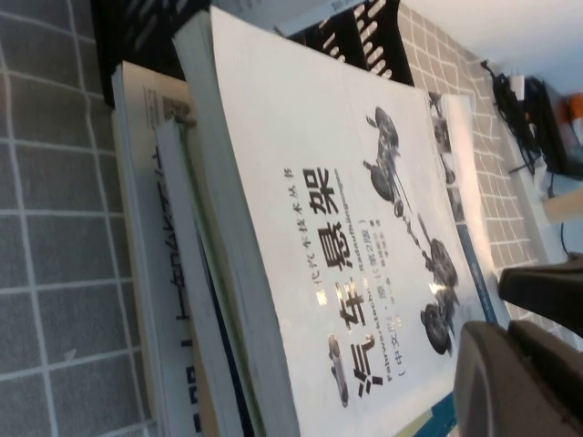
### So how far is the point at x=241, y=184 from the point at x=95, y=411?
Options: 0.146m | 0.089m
0.146m

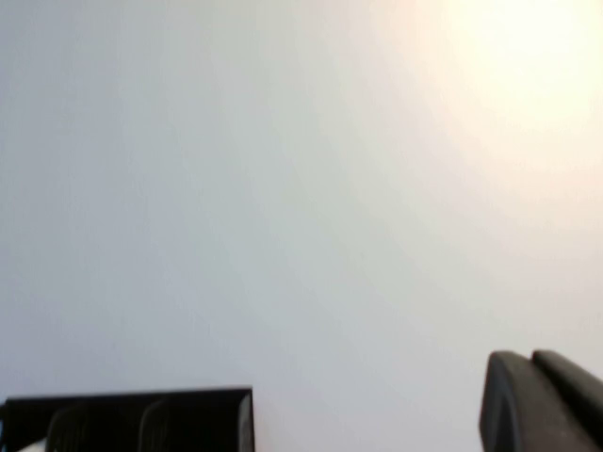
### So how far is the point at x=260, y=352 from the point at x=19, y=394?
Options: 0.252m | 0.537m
0.252m

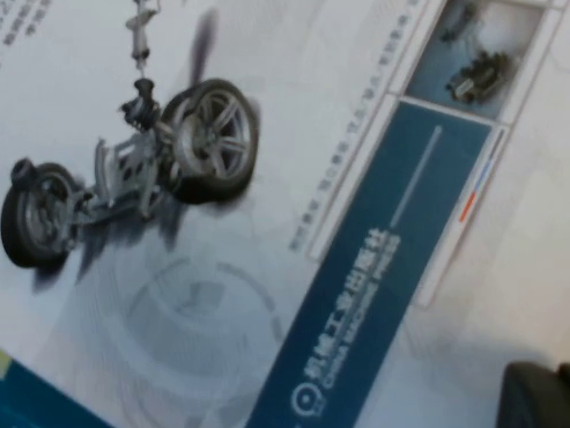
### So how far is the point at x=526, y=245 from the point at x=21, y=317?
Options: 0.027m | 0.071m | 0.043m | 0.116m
0.116m

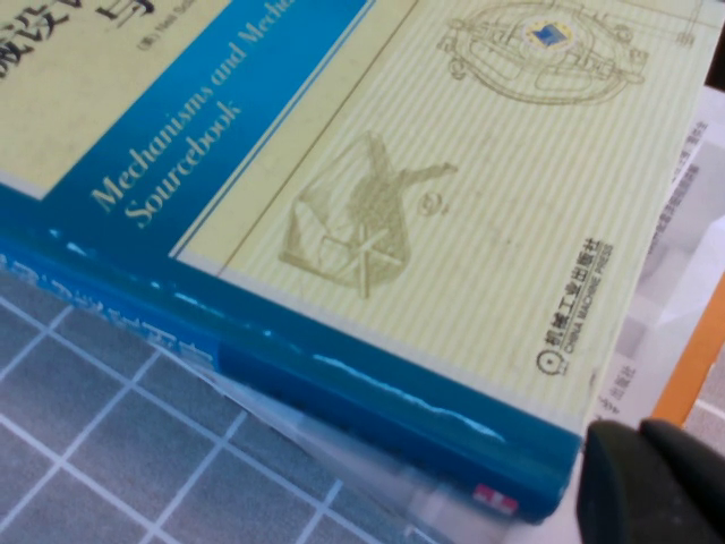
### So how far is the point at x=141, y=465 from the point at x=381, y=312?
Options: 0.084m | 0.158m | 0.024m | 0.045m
0.158m

